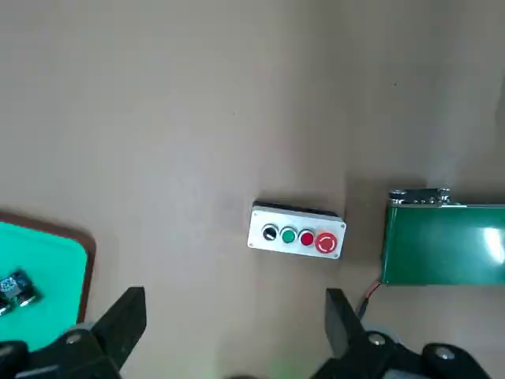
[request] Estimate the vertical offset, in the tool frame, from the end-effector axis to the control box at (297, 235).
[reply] down: 0.074 meters
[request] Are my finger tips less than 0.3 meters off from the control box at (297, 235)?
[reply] no
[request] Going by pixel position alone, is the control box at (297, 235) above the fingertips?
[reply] yes
